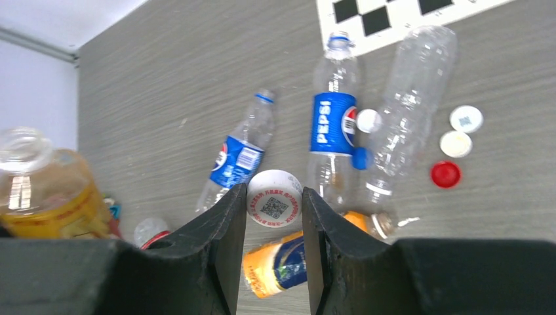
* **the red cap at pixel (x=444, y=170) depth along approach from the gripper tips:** 120mm
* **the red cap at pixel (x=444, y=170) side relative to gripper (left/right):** right
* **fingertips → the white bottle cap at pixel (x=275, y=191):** 12mm
